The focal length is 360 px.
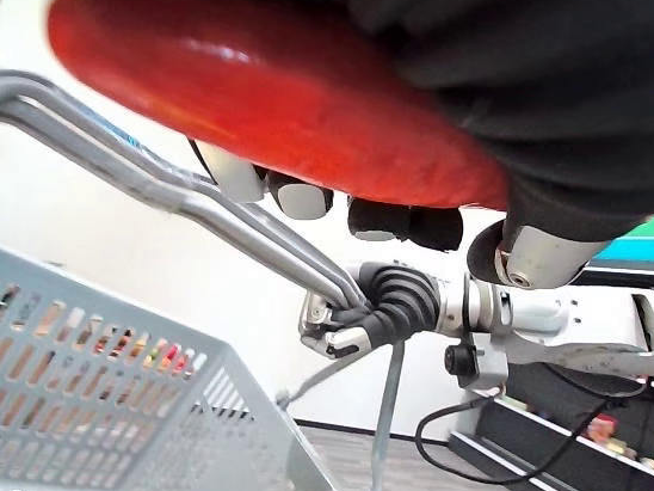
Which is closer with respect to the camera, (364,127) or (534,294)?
(364,127)

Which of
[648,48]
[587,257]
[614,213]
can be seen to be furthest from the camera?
[587,257]

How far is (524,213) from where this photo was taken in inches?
3.28

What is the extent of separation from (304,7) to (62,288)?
28.7 centimetres

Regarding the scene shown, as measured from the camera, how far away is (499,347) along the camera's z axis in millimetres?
290

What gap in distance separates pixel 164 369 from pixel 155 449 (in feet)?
0.243

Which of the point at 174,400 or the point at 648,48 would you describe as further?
the point at 174,400

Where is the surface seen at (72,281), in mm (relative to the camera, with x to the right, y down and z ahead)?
(-185, 27, 278)

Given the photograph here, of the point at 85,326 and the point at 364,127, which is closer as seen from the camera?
the point at 364,127

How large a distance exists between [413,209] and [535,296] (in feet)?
0.697

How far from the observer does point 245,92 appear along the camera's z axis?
6.8 centimetres

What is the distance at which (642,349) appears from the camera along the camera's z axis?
25.7 cm

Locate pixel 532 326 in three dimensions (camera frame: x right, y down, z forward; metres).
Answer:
(0.166, 0.065, 0.276)

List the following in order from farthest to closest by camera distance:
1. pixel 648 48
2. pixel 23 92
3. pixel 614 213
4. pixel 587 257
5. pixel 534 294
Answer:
1. pixel 534 294
2. pixel 23 92
3. pixel 587 257
4. pixel 614 213
5. pixel 648 48

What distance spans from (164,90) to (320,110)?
0.028m

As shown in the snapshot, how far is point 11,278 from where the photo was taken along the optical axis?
254 millimetres

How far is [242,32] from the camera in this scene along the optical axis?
0.064 m

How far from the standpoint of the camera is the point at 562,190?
0.065m

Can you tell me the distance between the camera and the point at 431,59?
5.7cm

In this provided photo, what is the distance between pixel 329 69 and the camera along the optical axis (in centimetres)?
6.6

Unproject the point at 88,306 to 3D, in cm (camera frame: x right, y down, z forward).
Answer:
(-17.9, 4.7, 28.6)

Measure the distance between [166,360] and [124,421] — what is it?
61mm

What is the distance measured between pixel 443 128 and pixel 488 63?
0.88 inches
